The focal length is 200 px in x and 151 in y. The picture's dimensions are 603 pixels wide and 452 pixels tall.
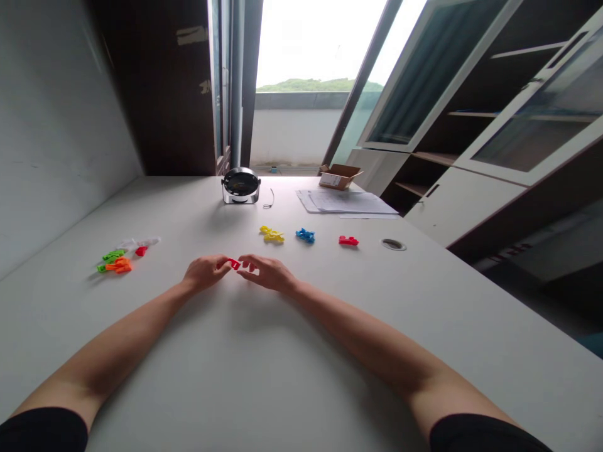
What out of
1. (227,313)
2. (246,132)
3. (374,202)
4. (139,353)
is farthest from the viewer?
(246,132)

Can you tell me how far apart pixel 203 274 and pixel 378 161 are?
212.4 centimetres

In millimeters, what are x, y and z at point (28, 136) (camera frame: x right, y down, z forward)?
(-713, -330, 307)

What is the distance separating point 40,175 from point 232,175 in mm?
607

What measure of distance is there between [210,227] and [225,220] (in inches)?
2.84

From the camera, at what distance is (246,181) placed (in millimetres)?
731

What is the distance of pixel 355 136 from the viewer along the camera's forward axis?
209.1cm

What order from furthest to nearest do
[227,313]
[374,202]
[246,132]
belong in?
[246,132]
[374,202]
[227,313]

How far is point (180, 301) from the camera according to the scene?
0.333 m

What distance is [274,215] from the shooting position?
76.4 cm

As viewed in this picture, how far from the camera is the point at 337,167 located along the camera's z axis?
1.033 m

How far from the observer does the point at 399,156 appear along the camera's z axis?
6.724ft

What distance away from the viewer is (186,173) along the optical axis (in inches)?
38.60

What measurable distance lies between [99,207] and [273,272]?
830mm

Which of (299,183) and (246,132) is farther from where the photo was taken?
(246,132)

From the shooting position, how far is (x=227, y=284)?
1.453 feet

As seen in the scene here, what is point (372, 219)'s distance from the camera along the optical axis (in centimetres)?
86.4

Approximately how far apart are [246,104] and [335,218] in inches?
62.39

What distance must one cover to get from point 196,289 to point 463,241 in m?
1.893

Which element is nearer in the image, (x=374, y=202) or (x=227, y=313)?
(x=227, y=313)

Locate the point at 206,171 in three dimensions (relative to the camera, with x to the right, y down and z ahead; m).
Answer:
(-0.516, -0.413, 1.007)

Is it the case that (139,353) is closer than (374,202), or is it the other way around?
(139,353)

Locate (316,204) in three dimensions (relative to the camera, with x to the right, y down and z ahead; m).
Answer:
(0.053, -0.119, 0.890)
